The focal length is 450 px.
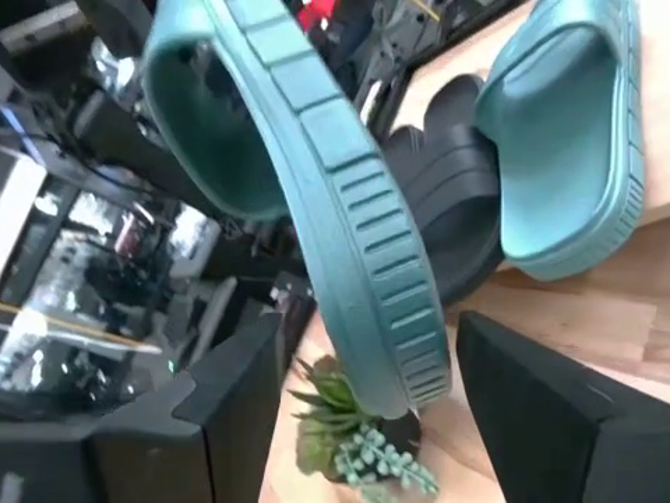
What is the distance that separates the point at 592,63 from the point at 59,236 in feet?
11.060

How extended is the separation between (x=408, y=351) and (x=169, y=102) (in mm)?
146

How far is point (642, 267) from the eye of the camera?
286mm

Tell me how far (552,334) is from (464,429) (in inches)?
4.05

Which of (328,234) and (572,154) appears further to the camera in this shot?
(572,154)

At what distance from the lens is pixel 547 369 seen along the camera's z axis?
74 mm

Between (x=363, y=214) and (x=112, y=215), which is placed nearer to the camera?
(x=363, y=214)

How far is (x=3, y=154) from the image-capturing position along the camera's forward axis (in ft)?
9.482

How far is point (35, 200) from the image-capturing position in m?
2.959

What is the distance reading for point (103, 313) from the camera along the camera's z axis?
10.234 ft

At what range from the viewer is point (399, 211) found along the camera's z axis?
112 mm

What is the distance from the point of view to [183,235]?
1.296 m

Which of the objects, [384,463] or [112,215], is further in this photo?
[112,215]

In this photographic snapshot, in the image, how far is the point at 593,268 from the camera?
1.036ft

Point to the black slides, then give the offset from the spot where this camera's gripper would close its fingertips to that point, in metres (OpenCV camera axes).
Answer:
(437, 196), offset (0.068, -0.061, 0.237)

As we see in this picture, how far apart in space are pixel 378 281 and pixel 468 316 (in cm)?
2.2

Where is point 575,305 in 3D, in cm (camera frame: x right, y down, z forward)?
(16.8, 3.8, 31.6)

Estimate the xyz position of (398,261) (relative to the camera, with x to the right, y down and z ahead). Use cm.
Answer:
(1.5, 0.2, 10.8)
